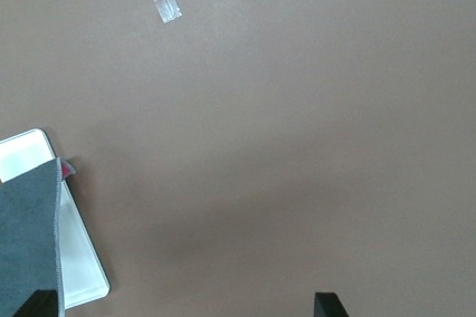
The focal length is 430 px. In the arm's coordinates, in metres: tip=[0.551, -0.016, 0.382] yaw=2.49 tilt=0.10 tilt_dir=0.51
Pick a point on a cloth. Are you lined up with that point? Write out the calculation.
Cloth: at (7, 249)
Going straight down, the gripper lands at: (219, 131)
Offset right in the picture ≈ -0.221 m
Offset up in the picture ≈ -0.101 m
Picture right, in the arm's axes = (cos(yaw), sin(yaw)) = (cos(2.49), sin(2.49)) = (-0.795, 0.606)
Picture up, in the arm's axes = (-sin(yaw), cos(yaw)) = (-0.606, -0.795)
Move = offset right × picture right + offset up × picture up = -0.221 × (-0.795, 0.606) + (-0.101) × (-0.606, -0.795) = (0.237, -0.054) m
New position = tip + move = (0.551, -0.016) + (0.237, -0.054) = (0.788, -0.070) m
Distance to move = √(0.237² + (-0.054)²) = 0.243 m
Lined up (within 0.02 m)? 0.243 ≥ 0.02, so no
